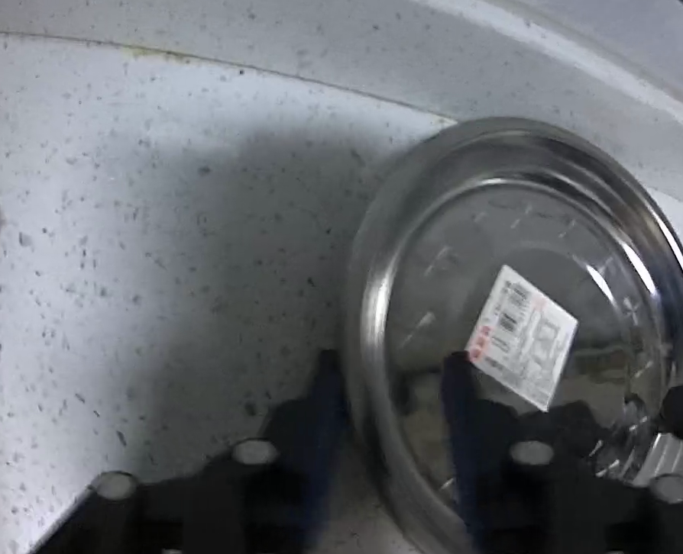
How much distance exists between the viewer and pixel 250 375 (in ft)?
0.370

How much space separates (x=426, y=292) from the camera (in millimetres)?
133

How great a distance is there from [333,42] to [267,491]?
0.121 m

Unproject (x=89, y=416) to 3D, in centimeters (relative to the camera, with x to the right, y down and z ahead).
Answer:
(-6.1, 3.4, 9.7)

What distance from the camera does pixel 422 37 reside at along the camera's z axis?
0.129 m

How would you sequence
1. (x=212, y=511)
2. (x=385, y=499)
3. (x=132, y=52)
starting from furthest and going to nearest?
(x=132, y=52), (x=385, y=499), (x=212, y=511)

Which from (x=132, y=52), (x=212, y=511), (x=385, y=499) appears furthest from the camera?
(x=132, y=52)

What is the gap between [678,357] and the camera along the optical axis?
0.487ft

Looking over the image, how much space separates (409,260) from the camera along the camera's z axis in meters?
0.131

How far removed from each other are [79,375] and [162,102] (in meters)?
0.079

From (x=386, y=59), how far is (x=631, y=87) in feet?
0.311

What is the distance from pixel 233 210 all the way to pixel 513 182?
0.090 metres

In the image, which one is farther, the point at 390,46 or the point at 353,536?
the point at 390,46

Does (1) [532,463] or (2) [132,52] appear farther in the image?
(2) [132,52]

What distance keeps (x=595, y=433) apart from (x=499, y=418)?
0.236ft

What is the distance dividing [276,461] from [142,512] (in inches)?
1.06

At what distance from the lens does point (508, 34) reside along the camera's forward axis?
12.8 centimetres

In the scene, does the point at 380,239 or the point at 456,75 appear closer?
the point at 380,239

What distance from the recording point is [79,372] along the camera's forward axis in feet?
0.325

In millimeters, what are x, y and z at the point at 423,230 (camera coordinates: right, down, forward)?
(24, -13, 133)

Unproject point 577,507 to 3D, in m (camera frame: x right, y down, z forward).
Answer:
(0.037, 0.039, 0.062)

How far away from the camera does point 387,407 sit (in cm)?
10.6

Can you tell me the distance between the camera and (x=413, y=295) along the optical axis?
13.1cm
